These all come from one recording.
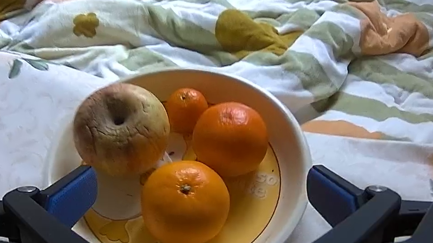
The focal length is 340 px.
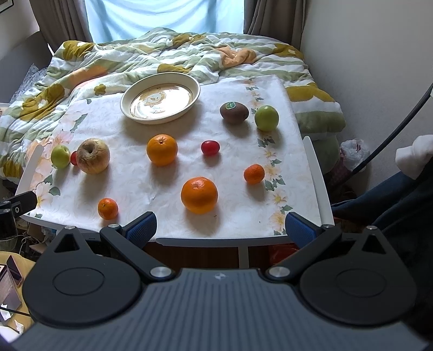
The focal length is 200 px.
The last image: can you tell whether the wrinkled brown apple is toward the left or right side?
Left
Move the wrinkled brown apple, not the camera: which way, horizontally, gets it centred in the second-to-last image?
Right
